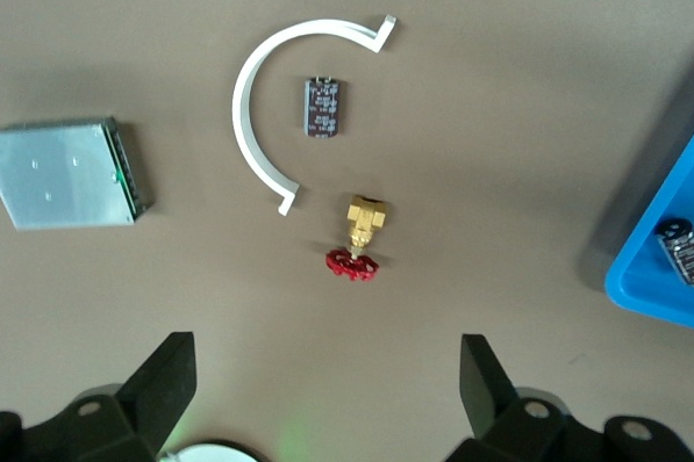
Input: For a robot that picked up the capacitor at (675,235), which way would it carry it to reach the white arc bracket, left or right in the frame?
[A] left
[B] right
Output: A
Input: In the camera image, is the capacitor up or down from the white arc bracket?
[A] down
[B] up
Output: A
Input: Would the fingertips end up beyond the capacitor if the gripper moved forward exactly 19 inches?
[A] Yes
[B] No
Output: A
